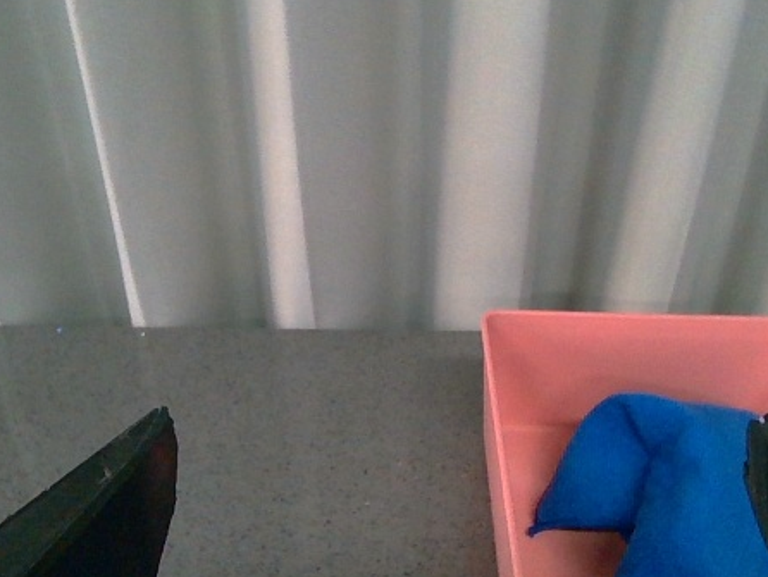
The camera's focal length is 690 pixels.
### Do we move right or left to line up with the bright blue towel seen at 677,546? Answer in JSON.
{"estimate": "right"}

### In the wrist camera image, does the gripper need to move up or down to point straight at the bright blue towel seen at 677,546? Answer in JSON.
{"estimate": "down"}

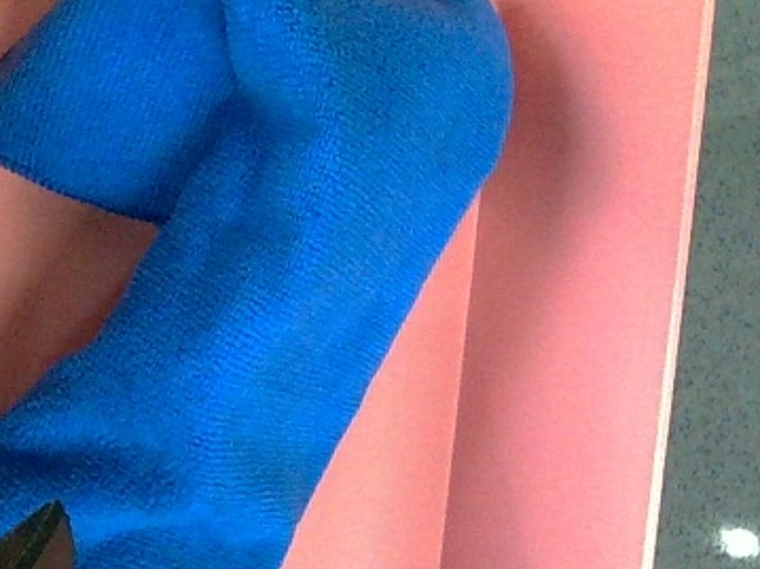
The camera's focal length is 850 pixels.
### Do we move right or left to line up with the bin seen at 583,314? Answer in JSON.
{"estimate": "right"}

